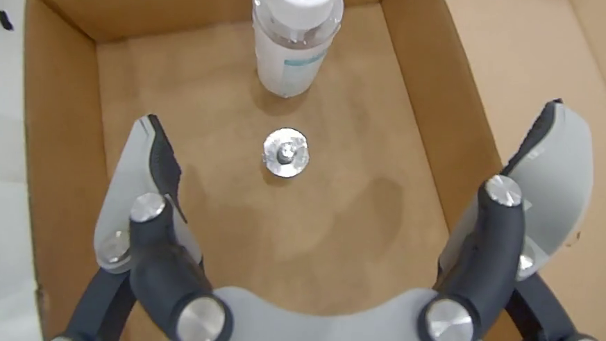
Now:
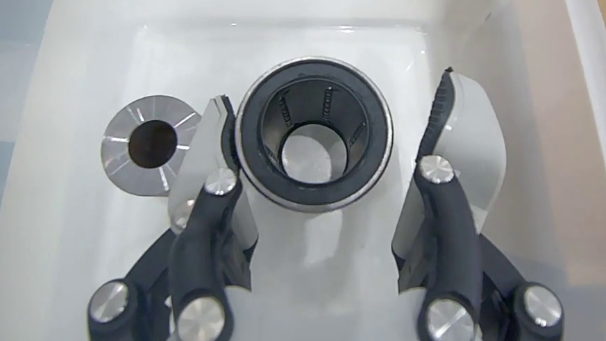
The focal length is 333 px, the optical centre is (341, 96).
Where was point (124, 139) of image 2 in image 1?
out of view
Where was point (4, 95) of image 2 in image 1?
out of view
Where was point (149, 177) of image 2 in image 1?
out of view
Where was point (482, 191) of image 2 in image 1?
moved
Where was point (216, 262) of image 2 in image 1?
on the gripper
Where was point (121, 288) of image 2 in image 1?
on the gripper
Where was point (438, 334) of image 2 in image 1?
on the gripper
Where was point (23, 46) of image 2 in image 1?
out of view
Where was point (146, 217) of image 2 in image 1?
out of view
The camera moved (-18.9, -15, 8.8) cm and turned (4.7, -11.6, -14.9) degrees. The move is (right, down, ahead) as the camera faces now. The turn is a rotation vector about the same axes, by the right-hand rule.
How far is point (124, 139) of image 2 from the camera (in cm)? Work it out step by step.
In image 1: out of view, so can't triangulate
Depth by eye: about 12.4 cm
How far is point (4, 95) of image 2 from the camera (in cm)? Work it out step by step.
In image 1: out of view, so can't triangulate
Depth by eye: about 11.1 cm
